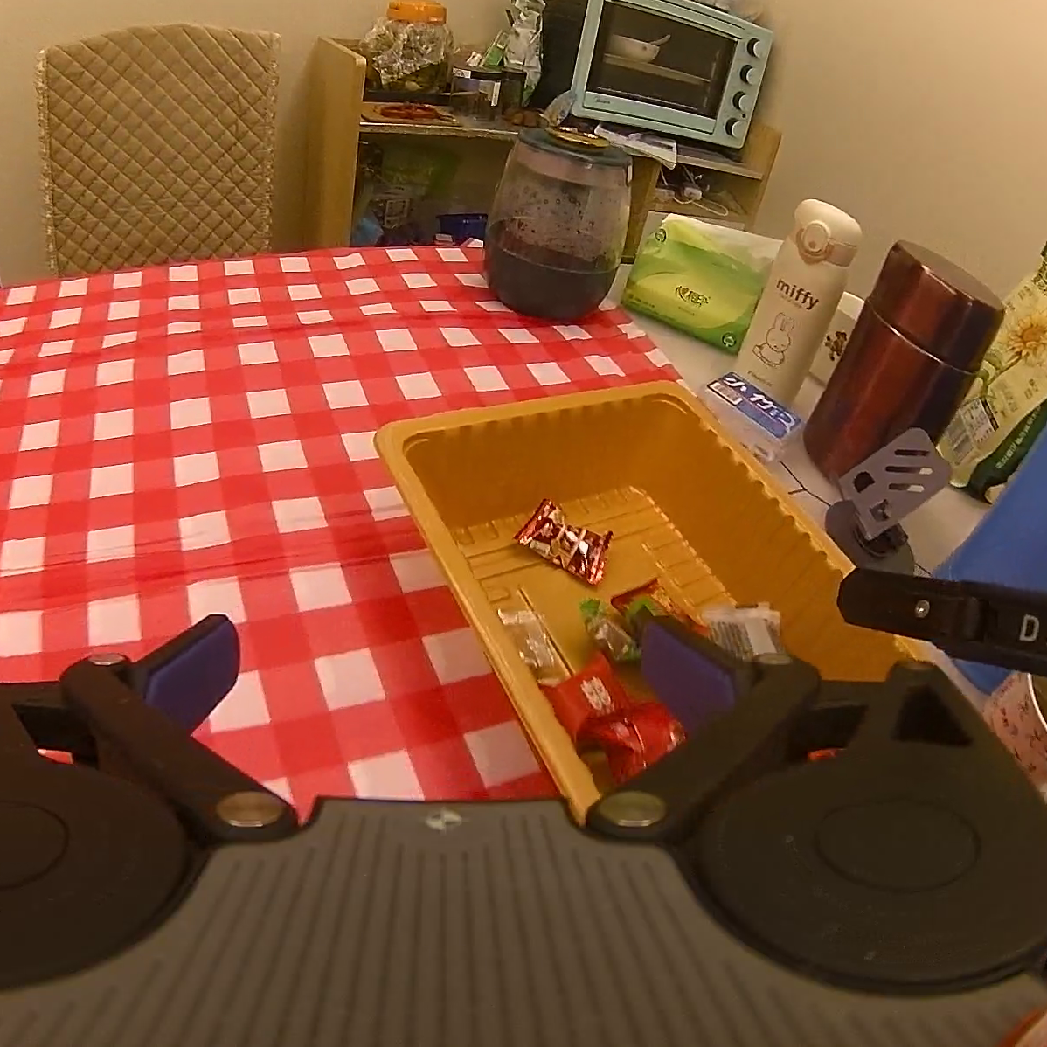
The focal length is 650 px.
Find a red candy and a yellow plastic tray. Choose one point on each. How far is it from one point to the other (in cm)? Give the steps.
Red candy: at (563, 543), depth: about 35.6 cm
Yellow plastic tray: at (738, 452), depth: about 36.2 cm
Difference in the image plane: about 12.1 cm
Depth difference = 36.2 - 35.6 = 0.6 cm
Total distance = sqrt(difference in the image plane^2 + depth difference^2) = sqrt(12.1^2 + 0.6^2) = 12.1 cm
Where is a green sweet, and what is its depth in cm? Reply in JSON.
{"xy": [606, 627], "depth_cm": 30.9}
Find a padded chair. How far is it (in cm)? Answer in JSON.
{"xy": [157, 146], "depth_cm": 95.3}
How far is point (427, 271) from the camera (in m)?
0.619
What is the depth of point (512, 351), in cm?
52.8
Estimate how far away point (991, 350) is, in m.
0.488
